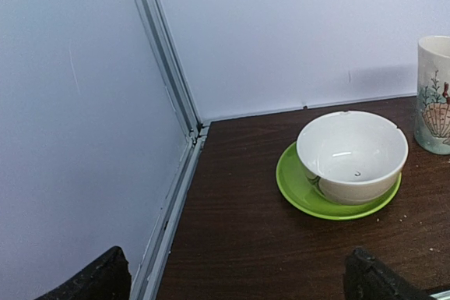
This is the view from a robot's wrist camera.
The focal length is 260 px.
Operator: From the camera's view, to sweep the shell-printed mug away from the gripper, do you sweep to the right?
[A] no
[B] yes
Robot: B
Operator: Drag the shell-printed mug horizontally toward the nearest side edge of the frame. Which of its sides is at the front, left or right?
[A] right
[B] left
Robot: A
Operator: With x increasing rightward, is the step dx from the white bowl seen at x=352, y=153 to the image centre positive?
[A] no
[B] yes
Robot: A
